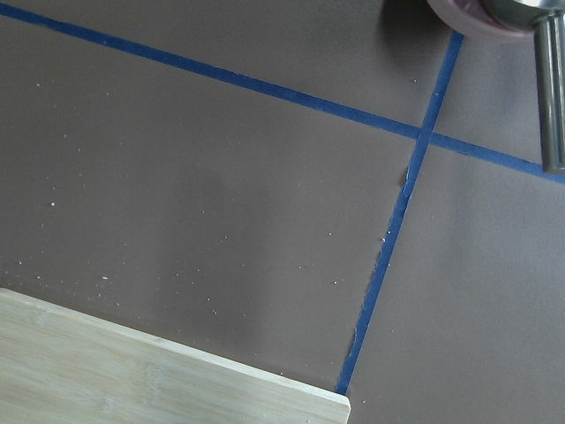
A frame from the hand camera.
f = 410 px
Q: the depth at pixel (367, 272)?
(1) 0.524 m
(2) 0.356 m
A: (2) 0.356 m
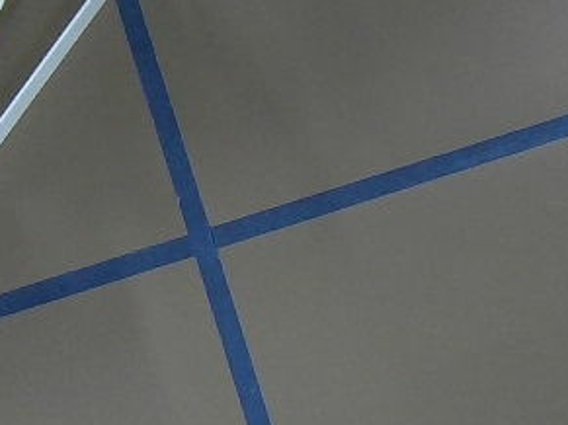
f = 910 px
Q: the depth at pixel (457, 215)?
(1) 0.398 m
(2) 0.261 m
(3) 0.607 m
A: (1) 0.398 m
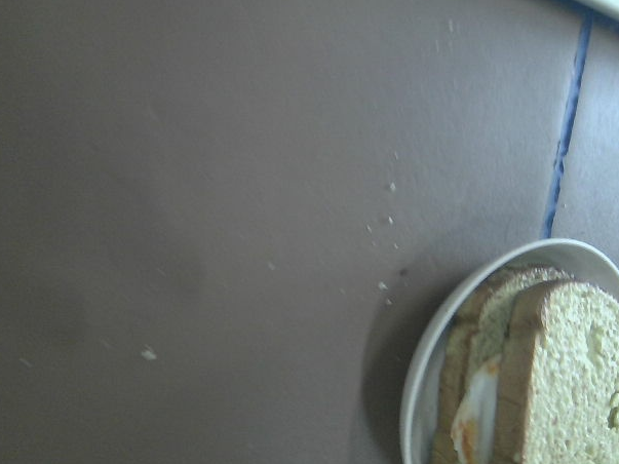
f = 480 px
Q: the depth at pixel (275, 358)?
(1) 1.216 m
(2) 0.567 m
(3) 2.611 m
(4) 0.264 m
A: (4) 0.264 m
